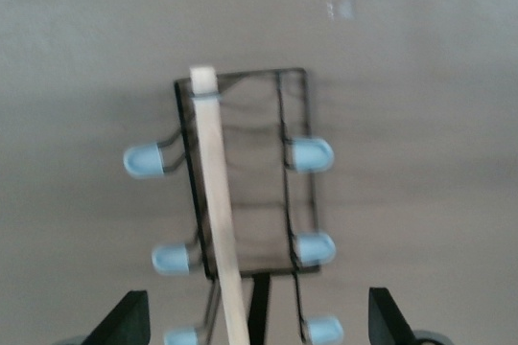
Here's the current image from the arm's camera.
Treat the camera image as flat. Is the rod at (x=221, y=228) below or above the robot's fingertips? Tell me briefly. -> The rod at (x=221, y=228) appears above the robot's fingertips in the camera image.
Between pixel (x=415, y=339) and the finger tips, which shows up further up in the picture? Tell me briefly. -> The finger tips are further up in the picture.
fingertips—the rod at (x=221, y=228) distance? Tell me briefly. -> From the fingertips, the distance to the rod at (x=221, y=228) comes to 63 mm.
